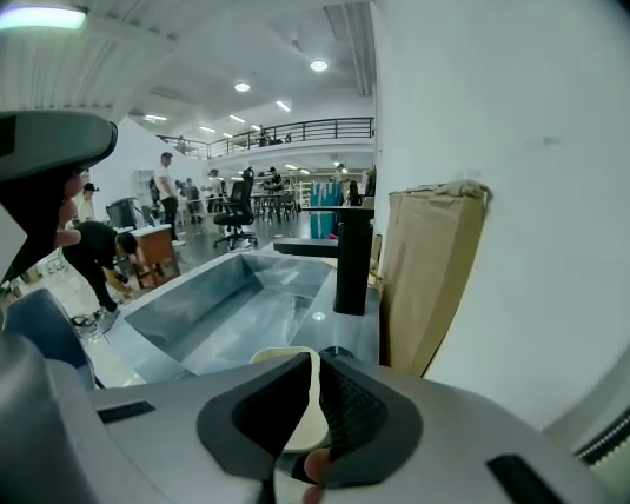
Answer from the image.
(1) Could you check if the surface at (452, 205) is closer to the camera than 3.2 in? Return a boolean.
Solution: false
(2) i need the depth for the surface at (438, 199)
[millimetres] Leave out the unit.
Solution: 131
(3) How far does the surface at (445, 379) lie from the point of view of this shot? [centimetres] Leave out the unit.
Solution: 9
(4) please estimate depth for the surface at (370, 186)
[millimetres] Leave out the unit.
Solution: 4566
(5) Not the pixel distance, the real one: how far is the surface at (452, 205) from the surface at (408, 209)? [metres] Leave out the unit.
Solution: 0.18
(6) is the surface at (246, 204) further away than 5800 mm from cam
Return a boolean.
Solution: false
